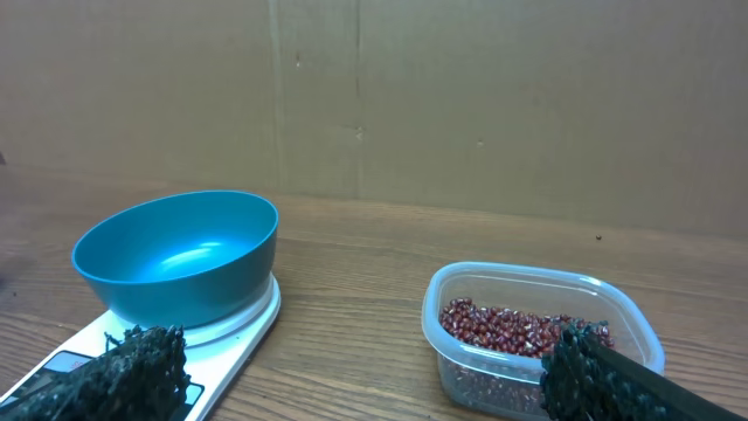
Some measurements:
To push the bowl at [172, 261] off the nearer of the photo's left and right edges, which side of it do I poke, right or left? right
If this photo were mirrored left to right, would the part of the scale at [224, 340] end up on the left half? no
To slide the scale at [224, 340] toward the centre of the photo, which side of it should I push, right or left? left
